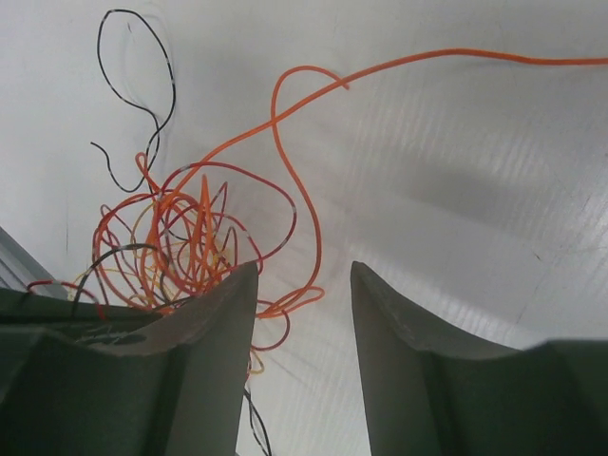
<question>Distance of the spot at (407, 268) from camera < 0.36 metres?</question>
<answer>Yes</answer>
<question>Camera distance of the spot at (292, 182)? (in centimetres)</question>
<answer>About 20.6 centimetres</answer>
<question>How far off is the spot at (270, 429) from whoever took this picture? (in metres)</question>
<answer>About 0.247 metres</answer>
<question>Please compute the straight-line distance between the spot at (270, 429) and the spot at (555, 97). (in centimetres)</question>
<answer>About 24.5 centimetres</answer>
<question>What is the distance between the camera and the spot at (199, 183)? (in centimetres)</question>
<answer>About 24.5 centimetres</answer>
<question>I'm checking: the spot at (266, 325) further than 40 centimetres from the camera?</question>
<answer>No</answer>
